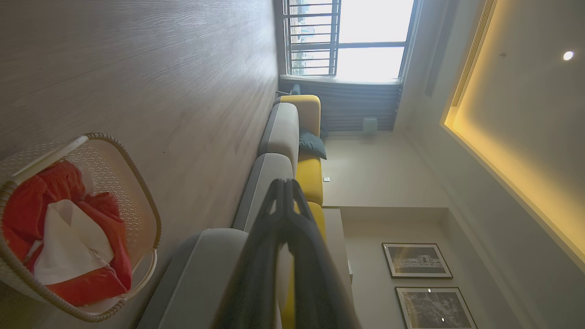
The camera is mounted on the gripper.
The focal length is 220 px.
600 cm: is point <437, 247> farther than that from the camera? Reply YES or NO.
NO.
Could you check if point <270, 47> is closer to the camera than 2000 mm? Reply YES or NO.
NO.
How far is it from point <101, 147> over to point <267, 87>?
~239.6 cm.
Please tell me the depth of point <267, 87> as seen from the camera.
~265.3 cm.
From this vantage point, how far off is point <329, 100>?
~387.2 cm.
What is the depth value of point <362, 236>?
~272.8 cm.
